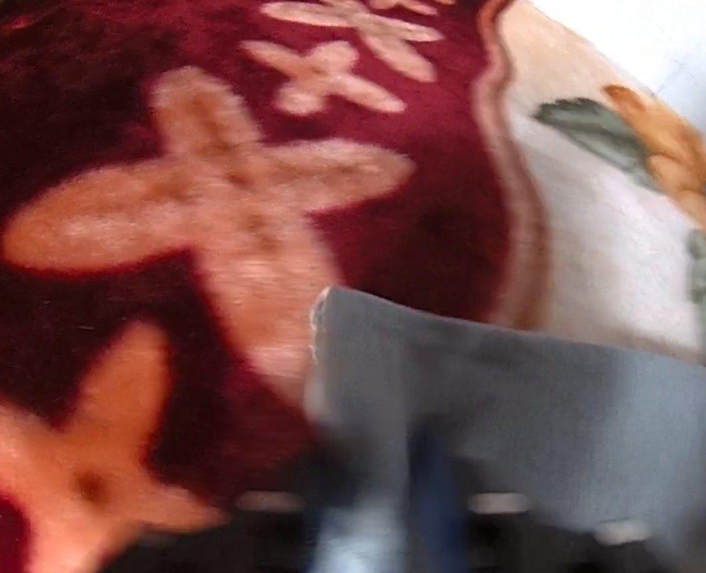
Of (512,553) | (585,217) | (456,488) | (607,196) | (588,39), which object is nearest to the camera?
(512,553)

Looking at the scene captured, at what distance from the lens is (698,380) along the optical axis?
18.1 centimetres

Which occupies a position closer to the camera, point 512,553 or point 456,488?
point 512,553

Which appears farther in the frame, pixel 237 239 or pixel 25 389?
pixel 237 239

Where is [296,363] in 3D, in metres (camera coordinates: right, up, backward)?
(-0.019, -0.025, -0.132)

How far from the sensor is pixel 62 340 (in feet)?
0.339

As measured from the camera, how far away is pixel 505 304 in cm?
17.5

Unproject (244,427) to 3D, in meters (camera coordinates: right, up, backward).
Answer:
(-0.033, -0.042, -0.116)

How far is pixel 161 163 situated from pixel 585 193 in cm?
27.2

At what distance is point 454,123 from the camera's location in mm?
251

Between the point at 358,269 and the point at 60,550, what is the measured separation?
0.475ft

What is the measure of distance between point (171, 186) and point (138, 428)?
90 mm

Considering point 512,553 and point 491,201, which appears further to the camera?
point 491,201

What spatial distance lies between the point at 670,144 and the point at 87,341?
0.697 m

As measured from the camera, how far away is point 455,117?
257mm

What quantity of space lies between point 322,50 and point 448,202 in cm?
14.6

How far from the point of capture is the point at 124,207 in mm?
132

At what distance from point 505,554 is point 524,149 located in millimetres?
269

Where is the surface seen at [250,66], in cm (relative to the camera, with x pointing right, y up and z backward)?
(-6.0, 12.7, -20.8)

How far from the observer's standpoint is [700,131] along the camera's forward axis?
0.637 metres

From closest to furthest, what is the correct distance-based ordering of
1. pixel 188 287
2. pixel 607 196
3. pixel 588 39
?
pixel 188 287 < pixel 607 196 < pixel 588 39

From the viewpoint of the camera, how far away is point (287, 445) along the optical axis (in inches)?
4.64

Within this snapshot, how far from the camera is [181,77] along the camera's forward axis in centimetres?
17.8
